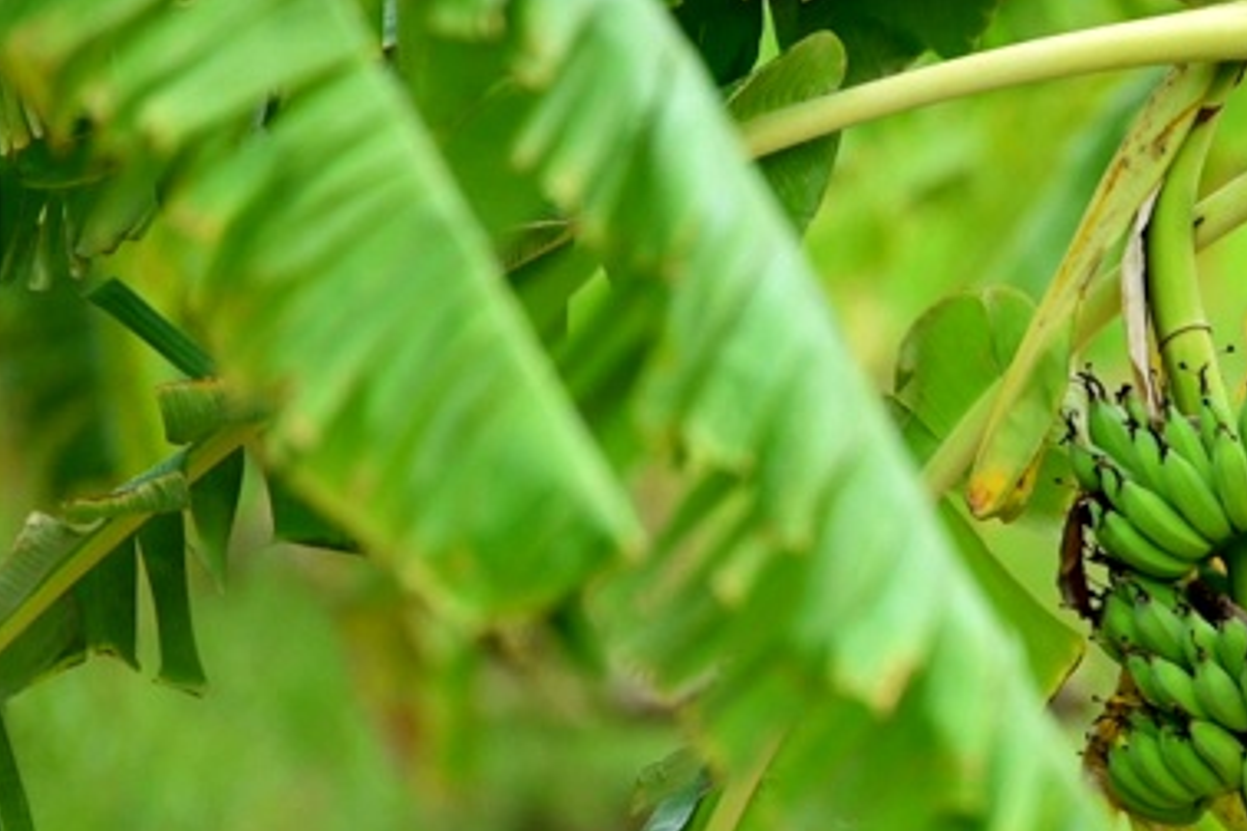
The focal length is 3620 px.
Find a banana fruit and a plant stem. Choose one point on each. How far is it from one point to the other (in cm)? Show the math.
Banana fruit: pixel (1225, 598), depth: about 317.7 cm
Plant stem: pixel (1185, 272), depth: about 333.0 cm
Gap in the image plane: about 30.1 cm
Depth gap = 333.0 - 317.7 = 15.3 cm
Distance = sqrt(gap in the image plane^2 + depth gap^2) = sqrt(30.1^2 + 15.3^2) = 33.8 cm
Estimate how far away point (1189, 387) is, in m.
3.25
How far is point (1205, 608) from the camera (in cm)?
318.0
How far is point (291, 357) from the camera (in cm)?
239.9
